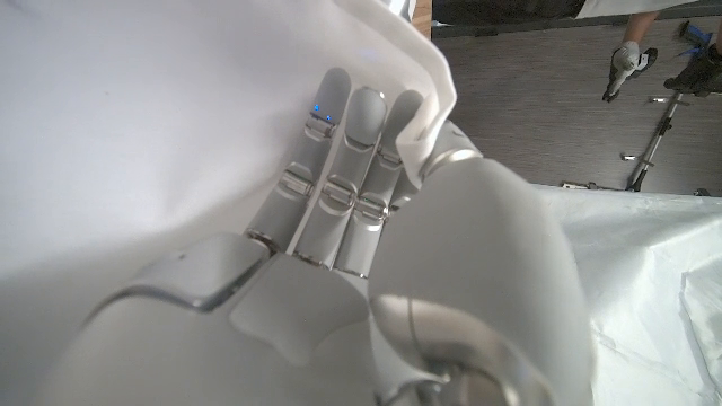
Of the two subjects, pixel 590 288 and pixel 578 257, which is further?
pixel 578 257

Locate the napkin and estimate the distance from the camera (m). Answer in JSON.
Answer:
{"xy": [148, 124], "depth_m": 0.156}

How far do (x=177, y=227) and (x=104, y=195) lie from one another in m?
0.04

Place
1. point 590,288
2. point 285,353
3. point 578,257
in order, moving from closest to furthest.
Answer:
point 285,353, point 590,288, point 578,257

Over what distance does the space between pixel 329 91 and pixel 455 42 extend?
180.9 cm

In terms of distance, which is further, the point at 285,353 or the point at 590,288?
the point at 590,288

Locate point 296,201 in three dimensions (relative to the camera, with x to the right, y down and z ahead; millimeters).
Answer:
(-29, -4, 104)

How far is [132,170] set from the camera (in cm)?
15.3

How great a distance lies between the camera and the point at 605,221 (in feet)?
2.07

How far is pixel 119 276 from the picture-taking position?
0.15 m

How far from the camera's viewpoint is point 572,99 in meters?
1.43

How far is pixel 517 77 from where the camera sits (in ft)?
4.91

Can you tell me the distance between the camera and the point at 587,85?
1377mm

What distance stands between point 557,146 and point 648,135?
38.5cm

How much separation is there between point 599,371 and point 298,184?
0.51 metres

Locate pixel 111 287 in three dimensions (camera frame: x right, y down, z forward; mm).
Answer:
(-154, 42, 152)

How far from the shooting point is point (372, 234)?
110 millimetres

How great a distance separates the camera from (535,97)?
4.916 feet
